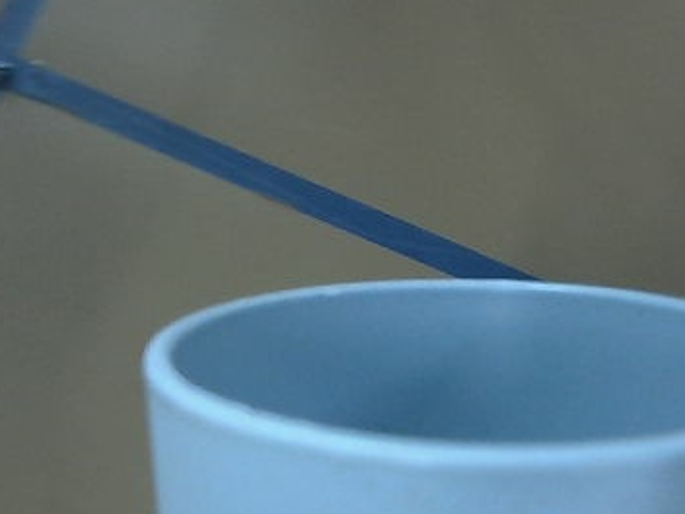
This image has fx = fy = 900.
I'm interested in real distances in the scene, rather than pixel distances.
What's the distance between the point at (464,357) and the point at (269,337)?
roughly 3.7 cm
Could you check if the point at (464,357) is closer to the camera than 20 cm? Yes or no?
yes
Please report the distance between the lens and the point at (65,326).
roughly 26.2 cm
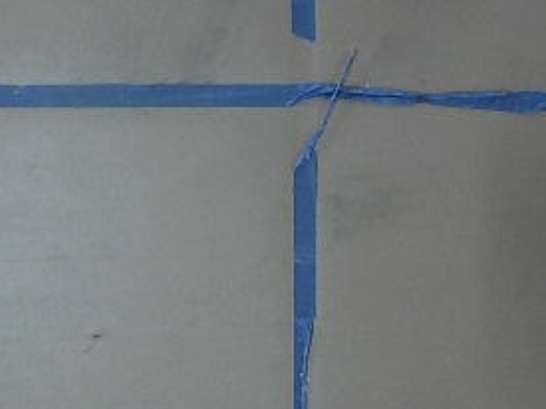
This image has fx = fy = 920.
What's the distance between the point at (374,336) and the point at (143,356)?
roughly 10.3 cm
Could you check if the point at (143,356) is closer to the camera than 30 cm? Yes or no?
no
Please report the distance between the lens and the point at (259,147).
roughly 39.7 cm
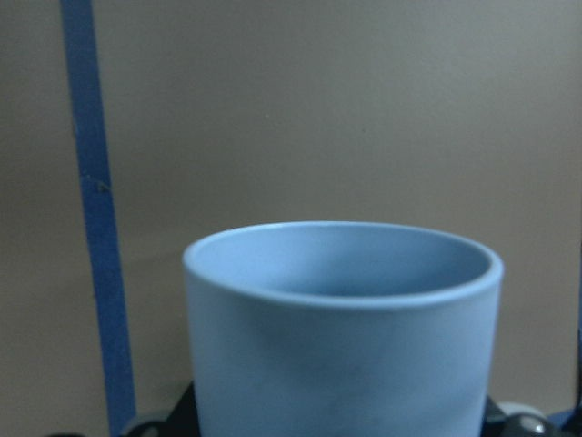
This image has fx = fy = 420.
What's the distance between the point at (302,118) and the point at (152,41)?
roughly 6.3 cm
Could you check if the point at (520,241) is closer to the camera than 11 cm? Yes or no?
no
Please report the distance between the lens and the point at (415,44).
roughly 18.9 cm
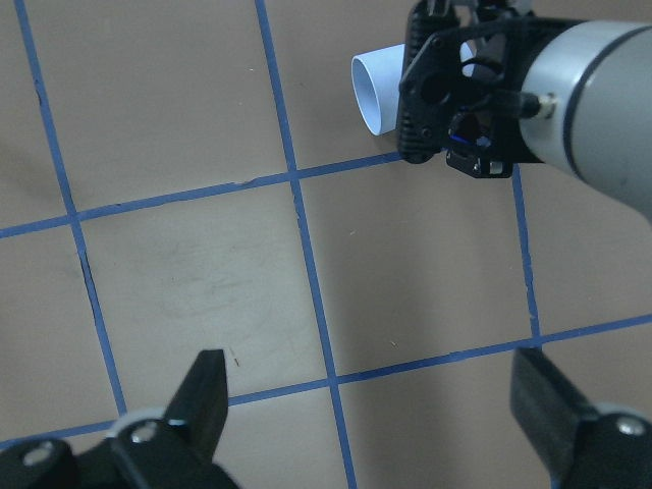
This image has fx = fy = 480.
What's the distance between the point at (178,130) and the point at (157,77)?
roughly 5.7 cm
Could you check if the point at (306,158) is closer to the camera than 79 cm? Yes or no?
yes
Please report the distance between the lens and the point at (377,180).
roughly 51.5 cm
